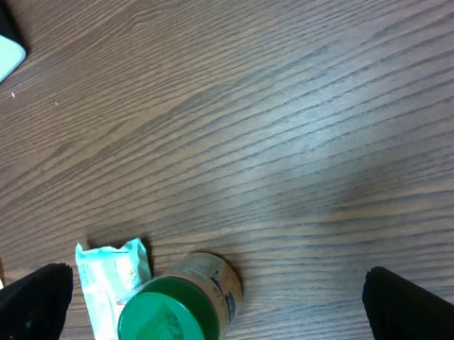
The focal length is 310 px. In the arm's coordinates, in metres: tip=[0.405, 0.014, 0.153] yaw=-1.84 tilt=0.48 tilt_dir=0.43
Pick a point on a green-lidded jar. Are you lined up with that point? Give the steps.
Green-lidded jar: pixel (184, 308)
Spot straight below the gripper: (283, 200)
Gap right in the picture ≈ -0.048 m
Gap up in the picture ≈ -0.056 m
Picture right, in the arm's axes = (cos(yaw), sin(yaw)) = (cos(-1.84), sin(-1.84)) = (-0.266, -0.964)
Picture up, in the arm's axes = (-sin(yaw), cos(yaw)) = (0.964, -0.266)
Move = gap right × picture right + gap up × picture up = -0.048 × (-0.266, -0.964) + (-0.056) × (0.964, -0.266) = (-0.041, 0.061) m
Goal = tip + move = (0.405, 0.014) + (-0.041, 0.061) = (0.364, 0.075) m
Distance to move = √((-0.041)² + 0.061²) = 0.073 m
Lined up (within 0.02 m)? 0.073 ≥ 0.02, so no
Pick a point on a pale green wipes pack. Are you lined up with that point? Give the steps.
Pale green wipes pack: pixel (113, 268)
Spot straight below the gripper: (283, 200)
Gap right in the picture ≈ -0.145 m
Gap up in the picture ≈ -0.066 m
Picture right, in the arm's axes = (cos(yaw), sin(yaw)) = (cos(-1.84), sin(-1.84)) = (-0.266, -0.964)
Picture up, in the arm's axes = (-sin(yaw), cos(yaw)) = (0.964, -0.266)
Move = gap right × picture right + gap up × picture up = -0.145 × (-0.266, -0.964) + (-0.066) × (0.964, -0.266) = (-0.025, 0.157) m
Goal = tip + move = (0.405, 0.014) + (-0.025, 0.157) = (0.380, 0.171) m
Distance to move = √((-0.025)² + 0.157²) = 0.159 m
Lined up (within 0.02 m)? 0.159 ≥ 0.02, so no
